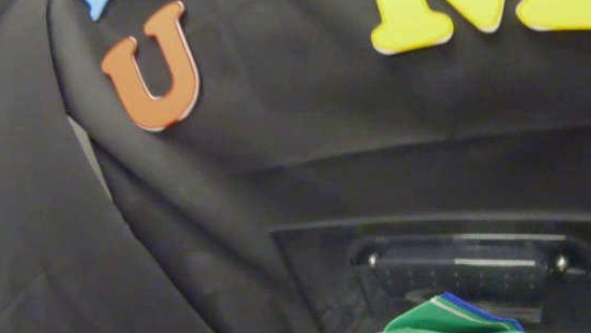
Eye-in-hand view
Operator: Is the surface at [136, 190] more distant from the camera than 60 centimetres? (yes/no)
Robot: yes
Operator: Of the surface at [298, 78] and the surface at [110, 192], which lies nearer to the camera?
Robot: the surface at [298, 78]
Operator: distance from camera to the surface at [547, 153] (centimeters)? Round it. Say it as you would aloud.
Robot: forty-three centimetres
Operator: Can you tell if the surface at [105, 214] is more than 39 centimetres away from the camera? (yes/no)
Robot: yes
